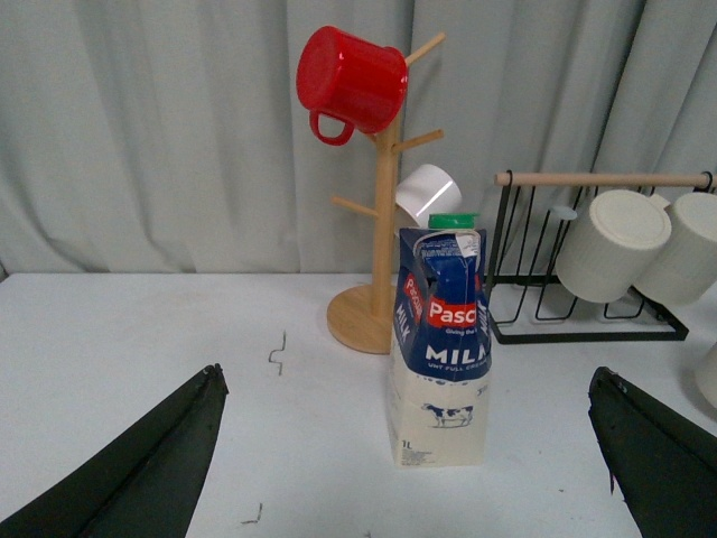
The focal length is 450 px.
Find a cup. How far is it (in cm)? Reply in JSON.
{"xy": [618, 235], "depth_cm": 41.1}
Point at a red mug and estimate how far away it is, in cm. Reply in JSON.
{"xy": [352, 81], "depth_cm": 34.2}
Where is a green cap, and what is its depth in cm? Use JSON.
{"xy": [439, 221], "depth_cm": 29.7}
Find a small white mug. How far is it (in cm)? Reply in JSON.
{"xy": [429, 191], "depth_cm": 46.9}
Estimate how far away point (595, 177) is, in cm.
48.6
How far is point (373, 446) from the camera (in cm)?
38.3
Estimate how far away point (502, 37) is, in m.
0.446
